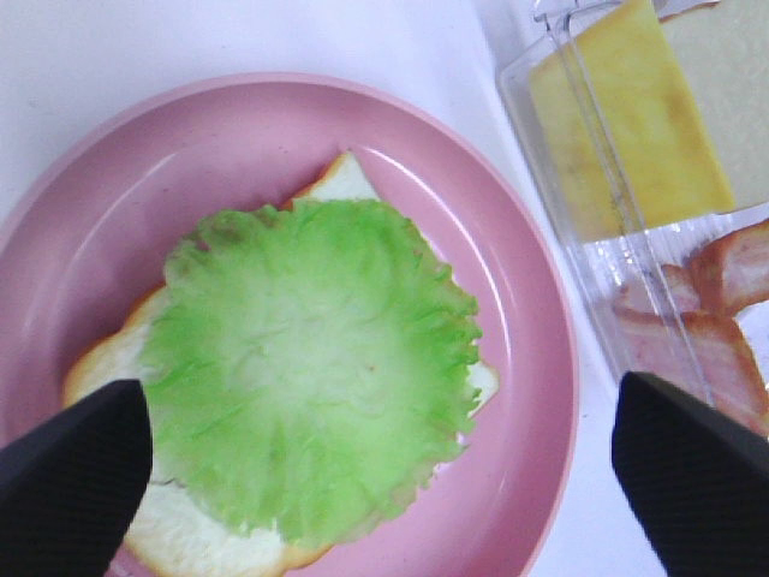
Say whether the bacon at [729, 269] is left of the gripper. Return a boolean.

false

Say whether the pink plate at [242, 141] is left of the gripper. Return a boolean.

true

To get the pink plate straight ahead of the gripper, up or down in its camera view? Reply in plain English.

Up, toward the pink plate.

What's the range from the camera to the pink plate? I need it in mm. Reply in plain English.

Approximately 208 millimetres.

